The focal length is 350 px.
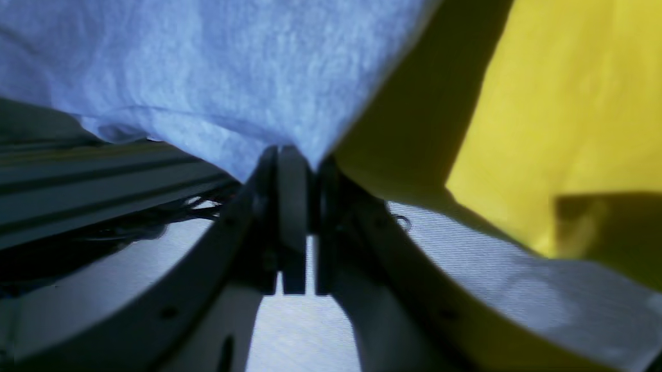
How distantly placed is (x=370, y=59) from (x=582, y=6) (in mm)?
81

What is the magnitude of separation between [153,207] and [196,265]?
0.34m

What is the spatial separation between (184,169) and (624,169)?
1.291 feet

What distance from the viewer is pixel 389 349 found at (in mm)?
69

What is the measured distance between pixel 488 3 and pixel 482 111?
0.04m

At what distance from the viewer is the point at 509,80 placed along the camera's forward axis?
0.14 m

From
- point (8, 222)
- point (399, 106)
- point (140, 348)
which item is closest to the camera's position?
point (140, 348)

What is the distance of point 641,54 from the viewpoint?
12.6 centimetres

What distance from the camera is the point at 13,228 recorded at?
24.9 centimetres

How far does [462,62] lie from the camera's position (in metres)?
0.15

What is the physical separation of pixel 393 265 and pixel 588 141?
11.0cm

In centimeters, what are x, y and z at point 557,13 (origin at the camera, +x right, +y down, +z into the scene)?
(8.0, -6.2, 13.2)

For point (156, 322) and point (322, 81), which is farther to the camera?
point (322, 81)

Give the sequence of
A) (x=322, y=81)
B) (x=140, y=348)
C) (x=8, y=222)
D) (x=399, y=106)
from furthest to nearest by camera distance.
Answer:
1. (x=8, y=222)
2. (x=399, y=106)
3. (x=322, y=81)
4. (x=140, y=348)

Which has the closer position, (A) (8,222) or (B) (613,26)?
(B) (613,26)

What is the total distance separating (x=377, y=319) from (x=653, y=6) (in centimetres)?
13.9

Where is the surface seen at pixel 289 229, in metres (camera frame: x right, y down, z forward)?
(-0.011, 0.012, 0.095)

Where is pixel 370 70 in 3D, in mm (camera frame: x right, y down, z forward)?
(12, -36, 110)

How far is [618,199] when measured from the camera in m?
0.14

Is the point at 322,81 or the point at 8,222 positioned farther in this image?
the point at 8,222

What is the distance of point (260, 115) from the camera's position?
131 mm

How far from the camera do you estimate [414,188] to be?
164 mm

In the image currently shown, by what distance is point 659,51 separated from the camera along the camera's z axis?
0.12 m
